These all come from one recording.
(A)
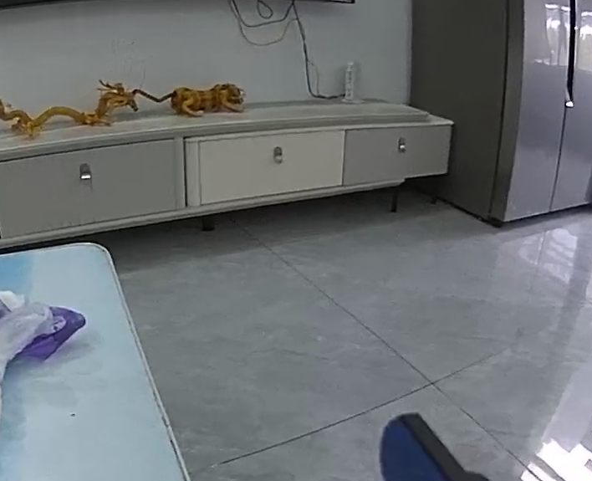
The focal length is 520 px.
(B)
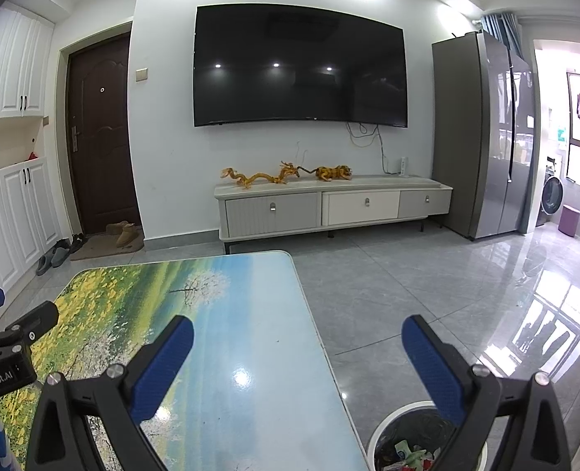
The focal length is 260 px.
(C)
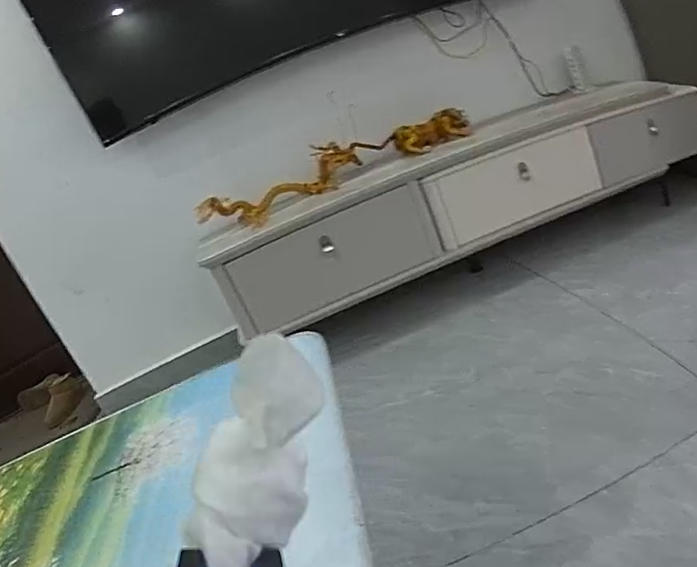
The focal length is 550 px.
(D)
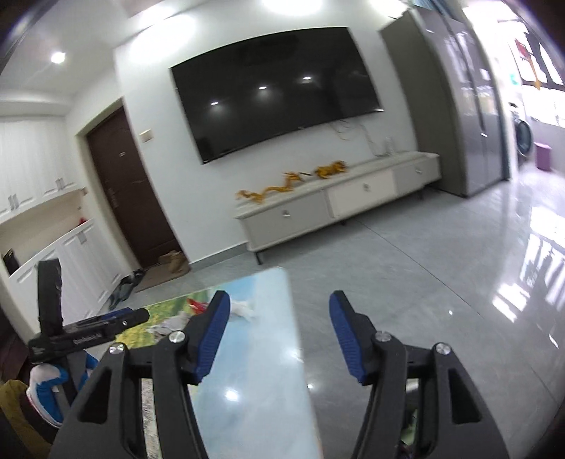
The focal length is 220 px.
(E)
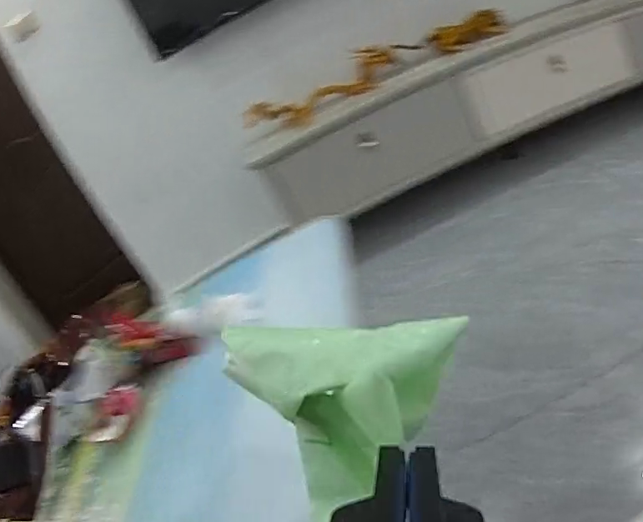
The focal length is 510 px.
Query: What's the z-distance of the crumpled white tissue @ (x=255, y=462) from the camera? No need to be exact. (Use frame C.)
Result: Its depth is about 0.1 m.
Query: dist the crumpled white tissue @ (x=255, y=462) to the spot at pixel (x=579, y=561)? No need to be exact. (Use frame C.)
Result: My estimate is 0.8 m.
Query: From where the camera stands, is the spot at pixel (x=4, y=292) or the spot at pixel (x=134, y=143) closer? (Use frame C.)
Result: That would be the spot at pixel (x=134, y=143).
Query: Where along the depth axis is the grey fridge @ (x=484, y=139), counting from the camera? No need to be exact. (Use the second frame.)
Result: Approximately 1.3 m.
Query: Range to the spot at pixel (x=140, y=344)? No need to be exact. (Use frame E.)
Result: It's 0.4 m away.
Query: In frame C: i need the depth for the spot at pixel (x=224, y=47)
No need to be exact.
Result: About 1.5 m.
